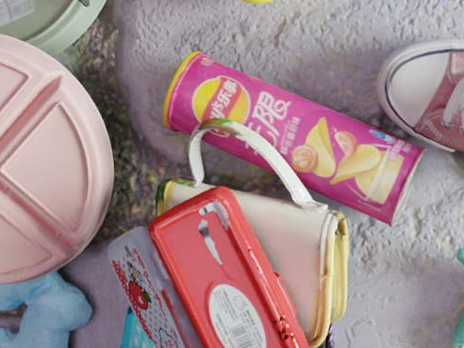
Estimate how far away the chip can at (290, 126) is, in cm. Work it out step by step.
Edges: (168, 86), (409, 189)
True size across the line of sight ~ 21.6 cm
Apparent size = sqrt((409 - 168)**2 + (189 - 86)**2) = 262 px
Focal length ~ 860 px
Depth = focal length * true size / apparent size = 860 * 21.6 / 262 = 70.9 cm
